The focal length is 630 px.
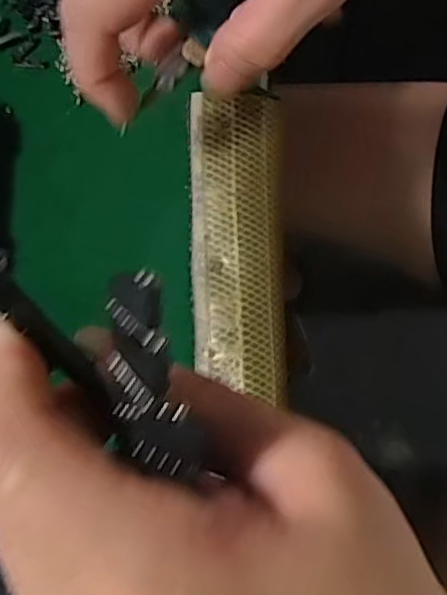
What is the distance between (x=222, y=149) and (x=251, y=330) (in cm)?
7.9

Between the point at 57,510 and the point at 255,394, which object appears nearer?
the point at 57,510

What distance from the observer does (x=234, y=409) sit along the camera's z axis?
147 millimetres

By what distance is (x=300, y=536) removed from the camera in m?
0.12

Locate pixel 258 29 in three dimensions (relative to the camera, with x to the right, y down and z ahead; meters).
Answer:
(0.012, -0.083, 0.193)

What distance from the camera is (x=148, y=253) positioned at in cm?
29.6

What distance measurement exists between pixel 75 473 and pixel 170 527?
1.9cm

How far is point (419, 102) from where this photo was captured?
42.7cm

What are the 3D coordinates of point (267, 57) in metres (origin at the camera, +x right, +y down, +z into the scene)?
(0.015, -0.077, 0.199)

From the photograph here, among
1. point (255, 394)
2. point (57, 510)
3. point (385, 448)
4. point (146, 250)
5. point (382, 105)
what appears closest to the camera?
point (57, 510)

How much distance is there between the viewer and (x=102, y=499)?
0.12 meters

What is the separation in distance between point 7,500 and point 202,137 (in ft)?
0.63

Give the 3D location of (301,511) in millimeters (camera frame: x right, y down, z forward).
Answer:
(17, 43, 130)

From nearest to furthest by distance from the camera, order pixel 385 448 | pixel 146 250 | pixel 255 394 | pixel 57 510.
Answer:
pixel 57 510
pixel 255 394
pixel 146 250
pixel 385 448

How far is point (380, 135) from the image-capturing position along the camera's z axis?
0.42m

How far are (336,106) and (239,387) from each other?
24.7cm

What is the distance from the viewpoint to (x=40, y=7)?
11.81 inches

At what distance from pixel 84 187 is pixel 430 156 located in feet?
0.79

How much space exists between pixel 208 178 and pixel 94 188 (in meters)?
0.06

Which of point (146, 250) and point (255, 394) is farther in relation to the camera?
point (146, 250)

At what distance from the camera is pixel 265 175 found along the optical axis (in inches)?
10.70

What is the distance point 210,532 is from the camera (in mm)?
118
